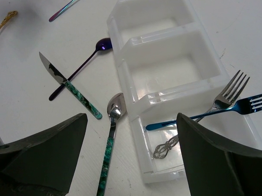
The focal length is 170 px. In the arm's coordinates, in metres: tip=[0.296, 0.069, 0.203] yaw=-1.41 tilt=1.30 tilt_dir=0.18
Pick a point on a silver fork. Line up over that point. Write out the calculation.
Silver fork: at (232, 91)
Going straight down, the gripper lands at: (141, 144)
Offset right in the picture ≈ 0.144 m
Offset up in the picture ≈ 0.073 m
Picture right, in the arm's axes = (cos(yaw), sin(yaw)) = (cos(-1.41), sin(-1.41)) = (0.160, -0.987)
Picture up, in the arm's axes = (-sin(yaw), cos(yaw)) = (0.987, 0.160)
Move = offset right × picture right + offset up × picture up = 0.144 × (0.160, -0.987) + 0.073 × (0.987, 0.160) = (0.095, -0.130) m
Goal = tip + move = (0.296, 0.069) + (0.095, -0.130) = (0.391, -0.061) m
Distance to move = √(0.095² + (-0.130)²) = 0.161 m
Lined up already (within 0.02 m)? 0.161 ≥ 0.02, so no
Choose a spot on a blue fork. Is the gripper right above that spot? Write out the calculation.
Blue fork: at (253, 101)
Going straight down, the gripper lands at: (141, 144)
Offset right in the picture ≈ 0.166 m
Offset up in the picture ≈ 0.050 m
Picture right, in the arm's axes = (cos(yaw), sin(yaw)) = (cos(-1.41), sin(-1.41)) = (0.160, -0.987)
Picture up, in the arm's axes = (-sin(yaw), cos(yaw)) = (0.987, 0.160)
Move = offset right × picture right + offset up × picture up = 0.166 × (0.160, -0.987) + 0.050 × (0.987, 0.160) = (0.076, -0.156) m
Goal = tip + move = (0.296, 0.069) + (0.076, -0.156) = (0.372, -0.087) m
Distance to move = √(0.076² + (-0.156)²) = 0.174 m
Lined up (within 0.02 m)? 0.174 ≥ 0.02, so no
